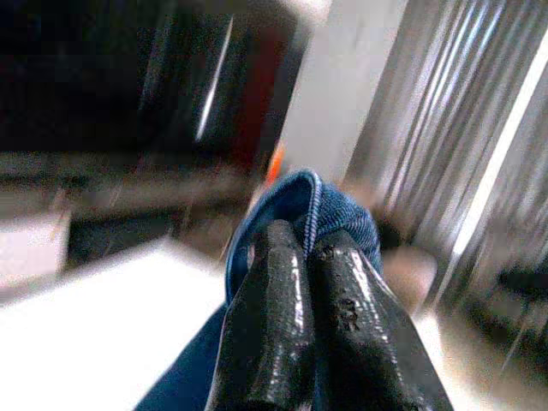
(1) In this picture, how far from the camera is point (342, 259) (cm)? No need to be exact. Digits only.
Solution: 7
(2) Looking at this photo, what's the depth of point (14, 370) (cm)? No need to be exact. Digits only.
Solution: 39
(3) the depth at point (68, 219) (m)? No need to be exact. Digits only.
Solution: 1.06
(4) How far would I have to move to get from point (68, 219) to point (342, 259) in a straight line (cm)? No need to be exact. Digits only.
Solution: 118
